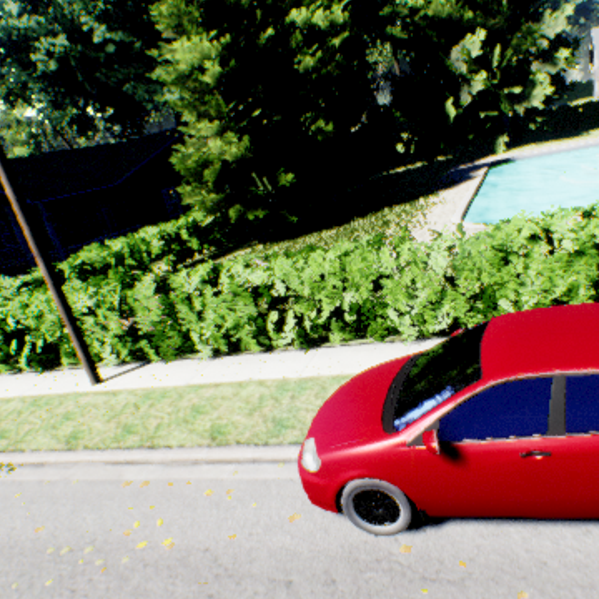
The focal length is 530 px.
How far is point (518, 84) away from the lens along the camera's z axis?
34.5 metres

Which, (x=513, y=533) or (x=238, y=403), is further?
(x=238, y=403)

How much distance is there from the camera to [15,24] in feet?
125

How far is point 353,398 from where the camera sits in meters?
5.76

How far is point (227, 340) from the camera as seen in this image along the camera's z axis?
1068 centimetres

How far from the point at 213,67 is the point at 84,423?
51.7 feet

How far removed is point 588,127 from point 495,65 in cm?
1314

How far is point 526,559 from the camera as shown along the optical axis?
430 centimetres

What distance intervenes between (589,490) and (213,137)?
20271 mm

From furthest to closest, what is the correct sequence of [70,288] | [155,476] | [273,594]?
[70,288] → [155,476] → [273,594]

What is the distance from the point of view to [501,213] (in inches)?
1116

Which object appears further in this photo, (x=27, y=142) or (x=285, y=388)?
(x=27, y=142)

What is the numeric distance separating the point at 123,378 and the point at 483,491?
8403 mm

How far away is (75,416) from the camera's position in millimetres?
9949

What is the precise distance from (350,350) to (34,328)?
7.36m

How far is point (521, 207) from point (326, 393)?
24.6m

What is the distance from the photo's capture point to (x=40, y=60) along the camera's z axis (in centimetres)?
4084

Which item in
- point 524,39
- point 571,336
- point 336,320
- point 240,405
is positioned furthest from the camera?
point 524,39

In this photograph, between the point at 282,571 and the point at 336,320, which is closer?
the point at 282,571

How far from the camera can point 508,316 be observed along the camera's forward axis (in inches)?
207

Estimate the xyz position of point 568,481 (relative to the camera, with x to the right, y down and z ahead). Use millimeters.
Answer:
(2245, 1529, 4096)

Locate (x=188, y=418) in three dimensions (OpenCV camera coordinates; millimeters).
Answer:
(-1650, 1875, 8636)

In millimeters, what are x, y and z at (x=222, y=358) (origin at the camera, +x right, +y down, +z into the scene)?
(-1430, 1184, 10802)
